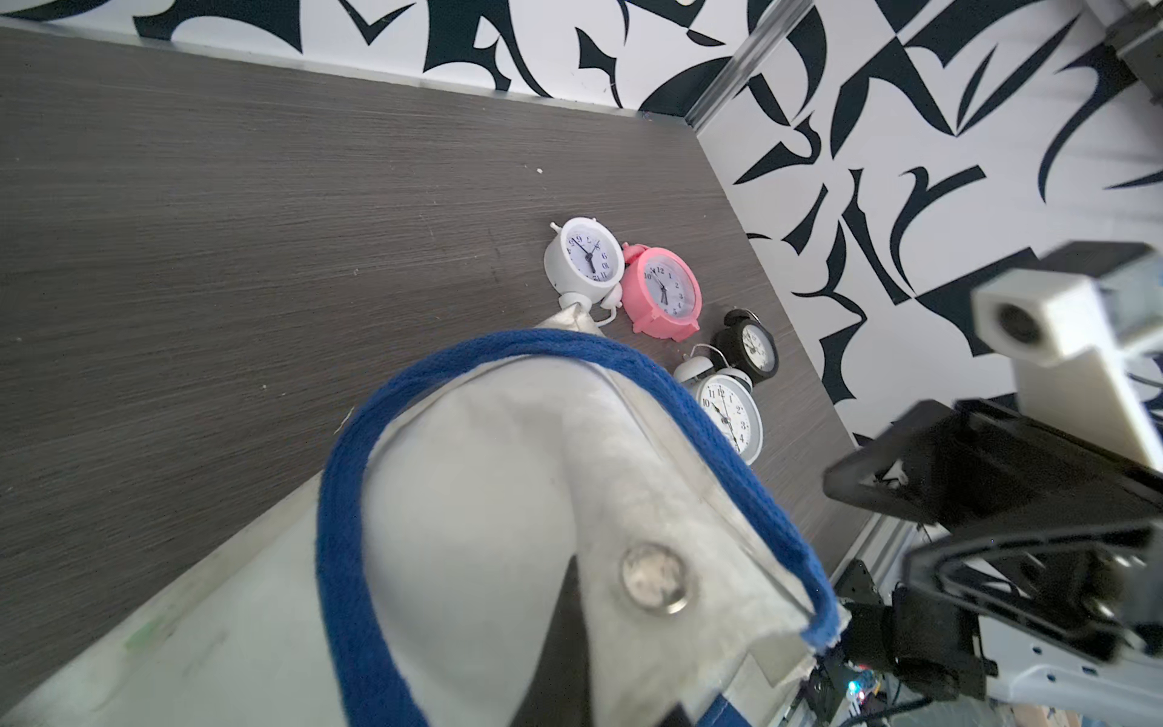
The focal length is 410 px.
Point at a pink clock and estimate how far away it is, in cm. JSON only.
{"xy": [660, 286], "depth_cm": 52.6}
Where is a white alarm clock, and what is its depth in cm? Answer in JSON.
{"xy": [583, 253], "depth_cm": 46.7}
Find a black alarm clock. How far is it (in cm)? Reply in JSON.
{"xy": [745, 341], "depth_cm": 56.4}
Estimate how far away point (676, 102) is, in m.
0.776
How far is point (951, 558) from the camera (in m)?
0.167
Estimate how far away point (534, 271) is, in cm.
46.9
